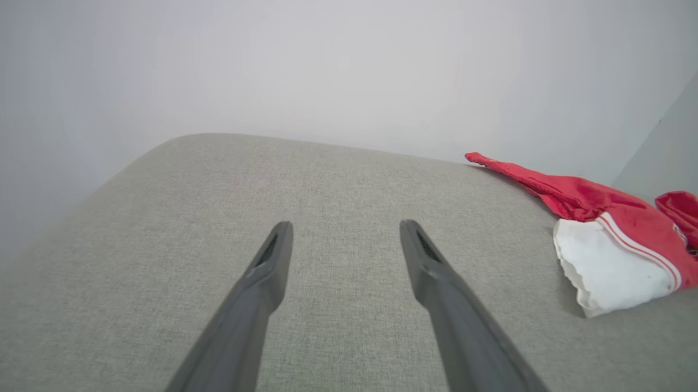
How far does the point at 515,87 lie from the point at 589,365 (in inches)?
20.01

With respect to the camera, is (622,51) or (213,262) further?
(622,51)

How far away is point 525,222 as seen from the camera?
0.328 meters

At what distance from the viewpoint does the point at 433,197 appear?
350 mm

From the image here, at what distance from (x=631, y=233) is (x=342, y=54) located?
1.609ft

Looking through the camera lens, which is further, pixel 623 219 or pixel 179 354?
pixel 623 219

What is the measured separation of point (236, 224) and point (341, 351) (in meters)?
0.160

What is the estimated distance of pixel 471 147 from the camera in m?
0.609

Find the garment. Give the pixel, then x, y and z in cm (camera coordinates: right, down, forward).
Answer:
(616,239), at (28.8, 5.6, 27.5)

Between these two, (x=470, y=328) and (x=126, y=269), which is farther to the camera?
(x=126, y=269)

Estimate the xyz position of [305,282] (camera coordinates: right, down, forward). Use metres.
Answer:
(-0.035, 0.080, 0.228)

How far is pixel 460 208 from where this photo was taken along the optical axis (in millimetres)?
335

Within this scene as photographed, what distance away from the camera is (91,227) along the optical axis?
26.4 centimetres

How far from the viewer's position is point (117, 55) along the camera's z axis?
20.10 inches

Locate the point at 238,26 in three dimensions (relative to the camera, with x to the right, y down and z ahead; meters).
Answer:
(-0.195, -0.292, 0.483)

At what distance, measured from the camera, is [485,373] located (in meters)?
0.056

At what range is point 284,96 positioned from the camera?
21.61 inches

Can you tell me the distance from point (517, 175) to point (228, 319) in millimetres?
457
